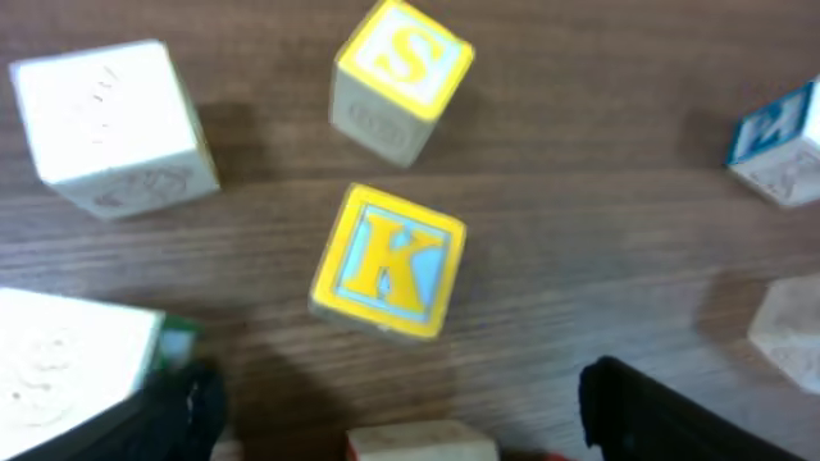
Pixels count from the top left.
[request] Suppose wrapping paper unrolled sideways across the frame reached the wooden cube at pixel (402, 59) first and the pale block at pixel (118, 146) second. Which edge, left or right, did it start at?
[a] left [b] right
[reply] b
[request] Quick one: tapping the wooden cube at pixel (402, 59) to move it farther from the pale block at pixel (118, 146). right or left side, as seen in the image?
[a] left [b] right
[reply] a
